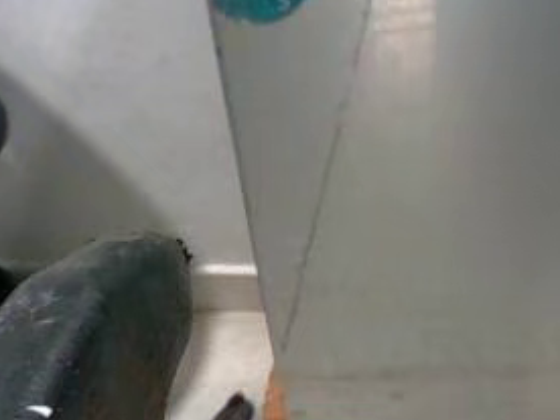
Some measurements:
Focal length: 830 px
Question: What distance separates the point at [437, 350] from the camera?
Answer: 72.7 cm.

Question: What's the front-to-back distance from the point at [250, 65] to the point at [218, 416], relative to the camera?
Answer: 54.1 cm.

Question: distance from camera to the point at [396, 305]?
Answer: 70.7 cm.

Question: Range to the point at [447, 315]?
Answer: 70.6 cm.

Question: How far away does the point at [396, 268] sit from the point where this was shot?
Answer: 68.8 cm.

Question: Estimate the distance between the camera and the point at [262, 88].
Answer: 61.9 cm.

Question: Between the point at [447, 315] and the point at [437, 350], what's the distance?
Answer: 4.0 cm.

